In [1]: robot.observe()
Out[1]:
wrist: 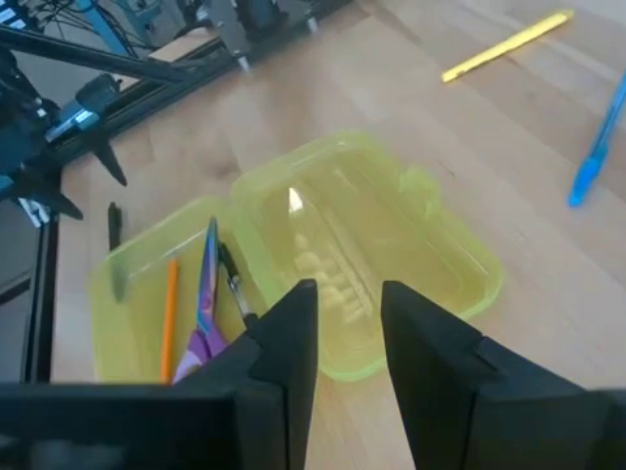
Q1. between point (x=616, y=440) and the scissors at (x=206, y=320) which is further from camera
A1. the scissors at (x=206, y=320)

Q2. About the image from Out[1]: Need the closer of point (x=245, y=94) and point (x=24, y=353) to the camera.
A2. point (x=24, y=353)

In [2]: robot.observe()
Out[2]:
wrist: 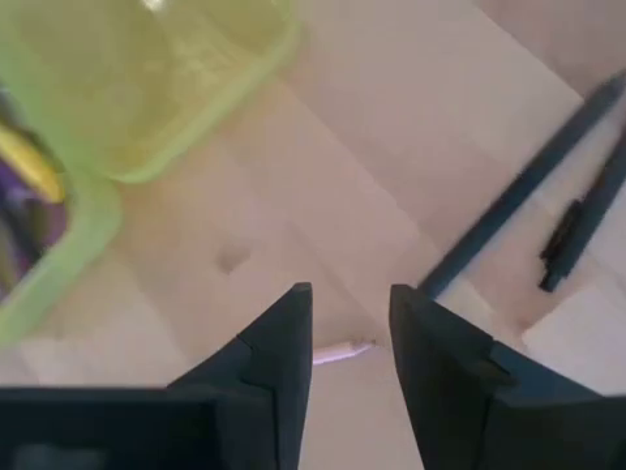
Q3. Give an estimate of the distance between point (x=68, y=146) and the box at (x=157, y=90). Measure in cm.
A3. 6.1 centimeters

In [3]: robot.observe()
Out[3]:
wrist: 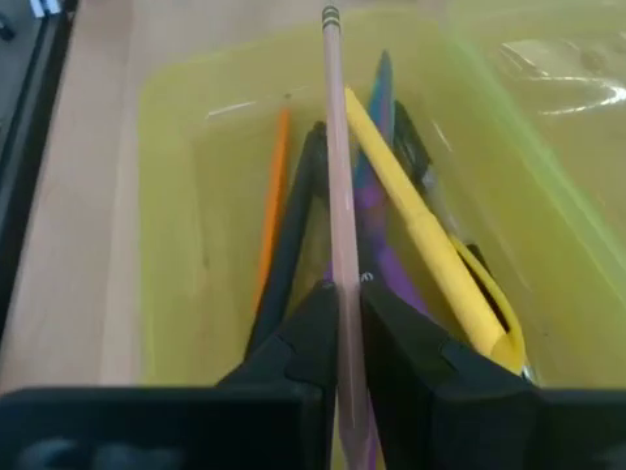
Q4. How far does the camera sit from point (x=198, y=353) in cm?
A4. 16.0 centimeters

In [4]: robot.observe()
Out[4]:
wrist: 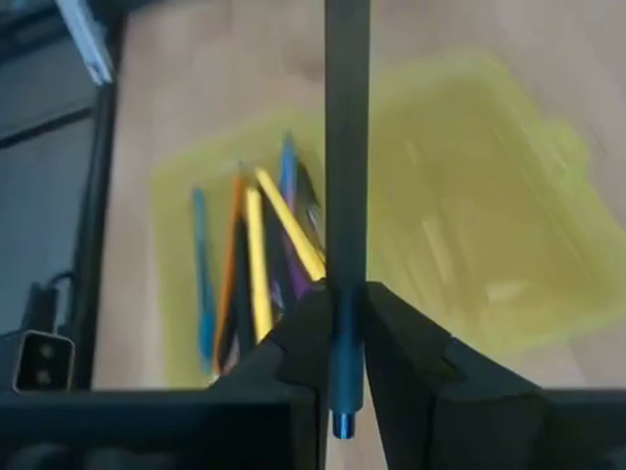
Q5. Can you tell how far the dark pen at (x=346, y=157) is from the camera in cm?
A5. 9.2 centimeters

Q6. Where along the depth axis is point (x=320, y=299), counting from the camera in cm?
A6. 9.1 centimeters

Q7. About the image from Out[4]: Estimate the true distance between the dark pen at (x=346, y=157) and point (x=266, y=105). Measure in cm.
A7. 31.3 centimeters

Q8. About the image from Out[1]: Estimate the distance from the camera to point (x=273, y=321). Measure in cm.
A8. 7.9 centimeters

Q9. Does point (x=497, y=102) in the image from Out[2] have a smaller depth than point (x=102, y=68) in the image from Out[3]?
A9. yes

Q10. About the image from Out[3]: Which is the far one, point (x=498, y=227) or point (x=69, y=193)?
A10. point (x=69, y=193)

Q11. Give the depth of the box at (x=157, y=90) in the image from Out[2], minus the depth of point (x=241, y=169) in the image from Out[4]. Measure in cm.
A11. -10.3 centimeters

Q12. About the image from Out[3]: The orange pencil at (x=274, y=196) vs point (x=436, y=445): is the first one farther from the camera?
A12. yes

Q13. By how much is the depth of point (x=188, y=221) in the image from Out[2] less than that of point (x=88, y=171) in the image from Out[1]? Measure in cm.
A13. 33.7 centimeters

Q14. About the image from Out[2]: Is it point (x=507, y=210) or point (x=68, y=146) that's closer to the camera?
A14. point (x=507, y=210)

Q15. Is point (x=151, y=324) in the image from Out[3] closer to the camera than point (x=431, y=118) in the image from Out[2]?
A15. yes

